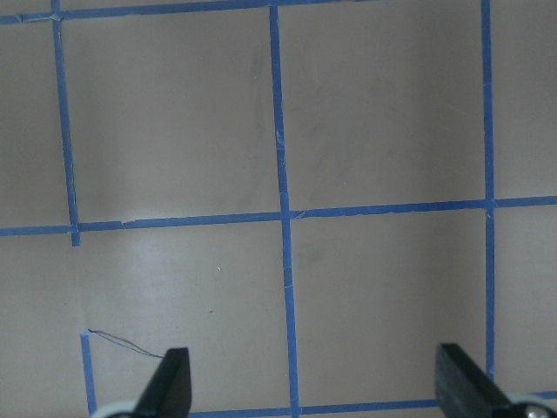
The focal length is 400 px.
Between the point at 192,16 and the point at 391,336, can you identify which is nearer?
the point at 192,16

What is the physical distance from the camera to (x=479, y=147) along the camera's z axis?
1.517ft

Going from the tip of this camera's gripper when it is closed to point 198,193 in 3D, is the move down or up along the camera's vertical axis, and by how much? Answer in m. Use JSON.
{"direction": "up", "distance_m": 0.074}

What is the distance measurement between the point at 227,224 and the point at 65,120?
0.218 metres

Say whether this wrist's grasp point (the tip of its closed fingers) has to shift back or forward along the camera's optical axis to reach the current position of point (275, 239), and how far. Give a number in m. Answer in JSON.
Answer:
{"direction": "forward", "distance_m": 0.311}

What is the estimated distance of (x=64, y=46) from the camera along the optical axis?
450 mm

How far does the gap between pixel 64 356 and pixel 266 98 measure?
0.390m

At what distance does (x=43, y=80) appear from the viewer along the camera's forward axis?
45.3 centimetres

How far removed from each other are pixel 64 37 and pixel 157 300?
0.317m

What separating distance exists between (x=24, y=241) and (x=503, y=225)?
561mm

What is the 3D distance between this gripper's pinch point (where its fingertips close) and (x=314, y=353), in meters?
0.346

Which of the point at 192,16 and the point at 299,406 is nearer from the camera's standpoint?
the point at 192,16

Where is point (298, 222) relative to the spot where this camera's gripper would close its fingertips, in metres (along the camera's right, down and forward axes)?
(0.007, -0.041, 0.310)

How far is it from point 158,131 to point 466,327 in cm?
43.0

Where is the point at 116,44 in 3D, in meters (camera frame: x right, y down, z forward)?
(-0.188, -0.181, 0.450)

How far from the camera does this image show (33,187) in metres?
0.464

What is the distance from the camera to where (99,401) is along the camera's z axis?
0.487 metres

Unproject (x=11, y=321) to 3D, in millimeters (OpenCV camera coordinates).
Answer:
(-325, 138, 478)

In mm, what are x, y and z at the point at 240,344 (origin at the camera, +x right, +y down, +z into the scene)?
(-52, 166, 482)

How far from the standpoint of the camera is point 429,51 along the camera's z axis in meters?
0.452

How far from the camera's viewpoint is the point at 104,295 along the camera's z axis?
1.560 ft

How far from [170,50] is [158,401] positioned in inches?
16.54

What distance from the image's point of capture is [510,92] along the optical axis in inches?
17.98

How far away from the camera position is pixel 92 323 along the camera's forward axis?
479mm
